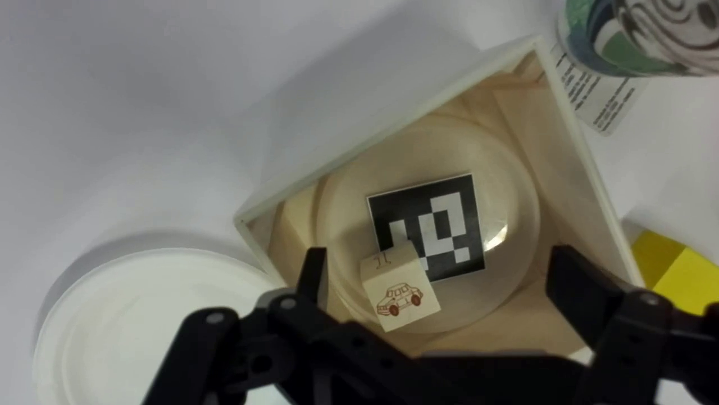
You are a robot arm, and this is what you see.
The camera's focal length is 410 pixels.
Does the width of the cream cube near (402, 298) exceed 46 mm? Nope.
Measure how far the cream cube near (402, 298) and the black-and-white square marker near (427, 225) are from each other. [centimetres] 3.9 cm.
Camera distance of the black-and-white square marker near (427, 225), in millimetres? 210 mm.
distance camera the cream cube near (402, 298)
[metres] 0.203 m.
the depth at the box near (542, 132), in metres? 0.184 m.
